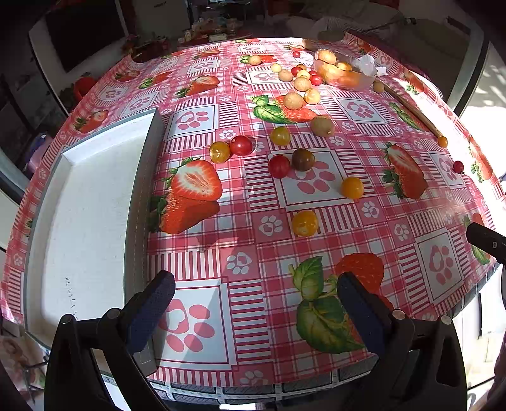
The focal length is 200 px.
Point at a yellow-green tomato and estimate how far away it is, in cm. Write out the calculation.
Position in the image: (280, 136)
Opposite edges: (269, 136), (290, 136)
Size in the image = 290 − 269 = 21 px
True size ≈ 2.1 cm
Depth = focal length × true size / size in the image = 200 × 2.1 / 21 = 20.0 cm
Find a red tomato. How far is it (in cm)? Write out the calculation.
Position in the image: (241, 146)
Opposite edges: (229, 147), (252, 143)
Size in the image = √((252 − 229)² + (147 − 143)²) = 23 px
True size ≈ 2.2 cm
Depth = focal length × true size / size in the image = 200 × 2.2 / 23 = 19.1 cm
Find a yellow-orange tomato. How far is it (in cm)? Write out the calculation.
Position in the image: (304, 221)
Opposite edges: (305, 210), (305, 236)
Size in the image = 236 − 210 = 26 px
True size ≈ 2.0 cm
Depth = focal length × true size / size in the image = 200 × 2.0 / 26 = 15.4 cm
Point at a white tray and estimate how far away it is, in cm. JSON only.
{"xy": [95, 167], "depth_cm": 20.7}
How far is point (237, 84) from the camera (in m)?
0.278
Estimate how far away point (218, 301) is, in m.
0.135
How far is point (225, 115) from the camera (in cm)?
23.5
